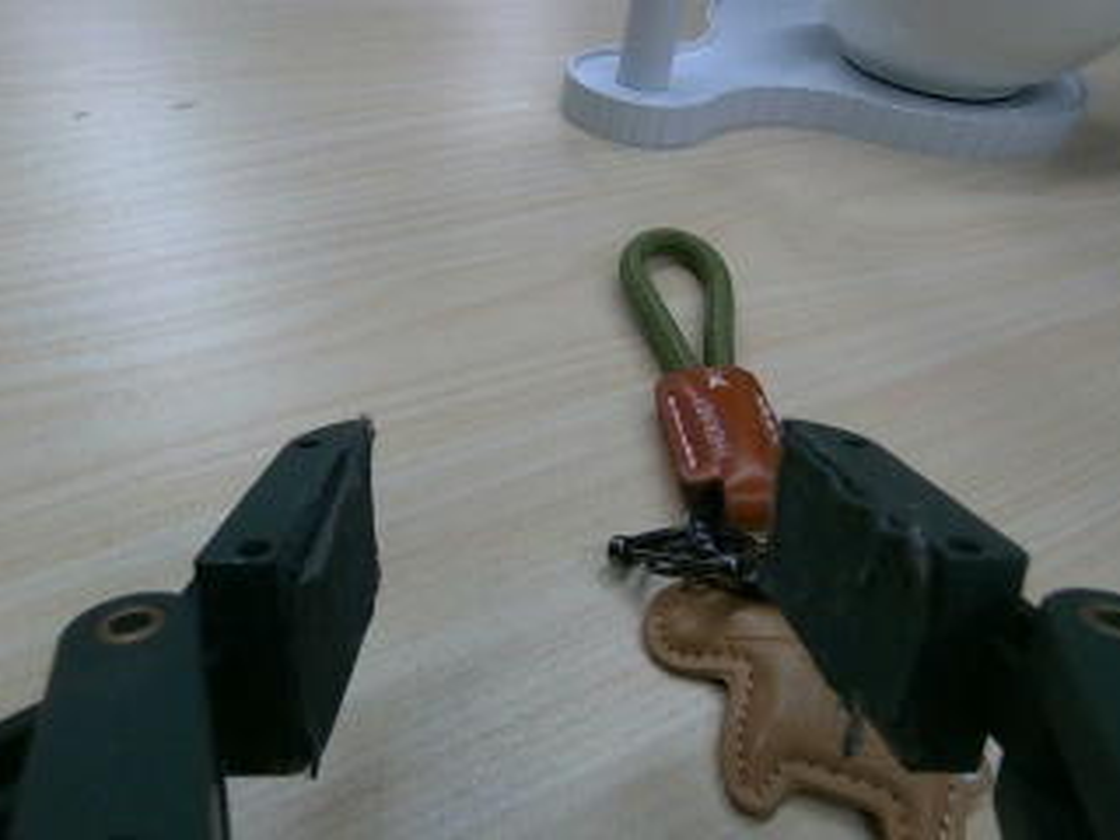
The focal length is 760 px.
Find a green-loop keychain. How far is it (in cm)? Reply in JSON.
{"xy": [719, 418], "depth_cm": 15.9}
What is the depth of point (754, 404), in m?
0.163
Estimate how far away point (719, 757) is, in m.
0.119
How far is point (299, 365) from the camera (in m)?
0.174
